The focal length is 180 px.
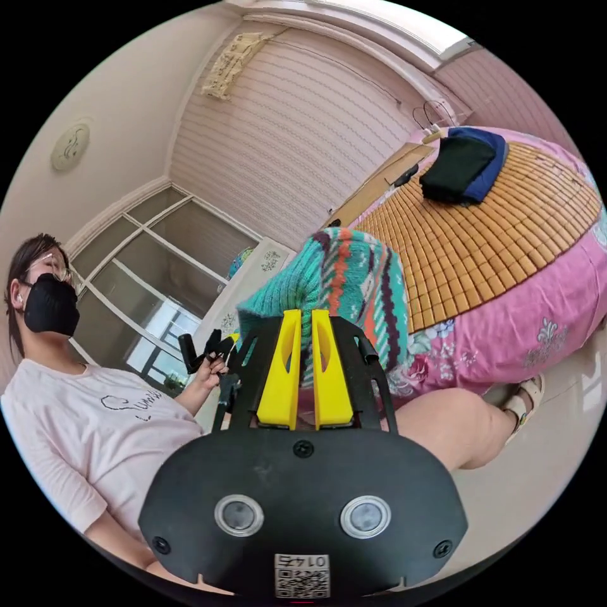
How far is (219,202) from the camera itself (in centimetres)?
207.8

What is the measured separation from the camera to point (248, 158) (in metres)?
1.56

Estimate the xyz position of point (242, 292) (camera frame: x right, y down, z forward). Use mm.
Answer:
(-612, -177, 1772)

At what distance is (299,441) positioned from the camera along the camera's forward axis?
4.6 centimetres

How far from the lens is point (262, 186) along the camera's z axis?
5.956 ft

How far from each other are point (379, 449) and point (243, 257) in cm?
235.8

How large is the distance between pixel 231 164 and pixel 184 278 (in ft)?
4.88

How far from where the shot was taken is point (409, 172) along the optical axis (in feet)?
2.07

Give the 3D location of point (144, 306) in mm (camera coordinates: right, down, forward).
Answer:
(-1502, -31, 1306)

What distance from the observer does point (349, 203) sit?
56.26 inches

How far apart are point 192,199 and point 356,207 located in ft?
7.78

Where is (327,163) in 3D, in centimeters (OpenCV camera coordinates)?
(27.1, -150.5, 145.9)

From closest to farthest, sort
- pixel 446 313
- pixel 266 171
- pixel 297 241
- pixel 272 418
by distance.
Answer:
pixel 272 418 → pixel 446 313 → pixel 266 171 → pixel 297 241

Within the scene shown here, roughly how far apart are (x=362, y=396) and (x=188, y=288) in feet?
6.53

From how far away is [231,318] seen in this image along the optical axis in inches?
63.13

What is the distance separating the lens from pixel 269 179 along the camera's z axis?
1.73 m

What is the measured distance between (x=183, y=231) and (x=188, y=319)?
3.972 feet

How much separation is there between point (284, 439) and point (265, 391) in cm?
2.4

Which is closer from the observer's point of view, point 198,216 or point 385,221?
point 385,221

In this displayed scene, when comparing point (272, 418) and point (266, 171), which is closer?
point (272, 418)

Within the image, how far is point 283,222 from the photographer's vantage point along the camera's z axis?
83.80 inches

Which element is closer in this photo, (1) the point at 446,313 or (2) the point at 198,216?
(1) the point at 446,313

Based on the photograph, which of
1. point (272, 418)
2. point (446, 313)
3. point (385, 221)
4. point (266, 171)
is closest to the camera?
point (272, 418)
